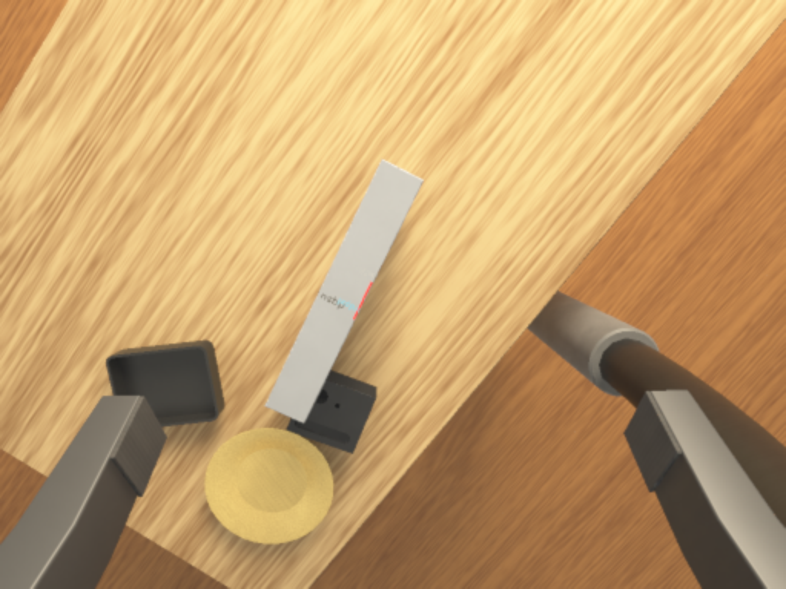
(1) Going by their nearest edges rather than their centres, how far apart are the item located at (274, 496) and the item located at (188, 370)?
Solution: 3.2 cm
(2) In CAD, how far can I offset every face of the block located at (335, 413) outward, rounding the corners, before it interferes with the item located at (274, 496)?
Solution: 0.9 cm
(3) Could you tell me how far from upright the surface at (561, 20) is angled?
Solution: 90°
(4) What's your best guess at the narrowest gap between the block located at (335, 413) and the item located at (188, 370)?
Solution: 8.5 cm
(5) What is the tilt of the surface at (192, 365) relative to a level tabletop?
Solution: 0°
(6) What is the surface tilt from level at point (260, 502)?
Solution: 1°
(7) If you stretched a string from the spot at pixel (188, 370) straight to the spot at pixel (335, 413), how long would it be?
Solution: 19.5 cm
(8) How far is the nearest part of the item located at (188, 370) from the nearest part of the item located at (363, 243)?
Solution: 10.1 cm
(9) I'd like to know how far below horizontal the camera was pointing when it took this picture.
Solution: 79°
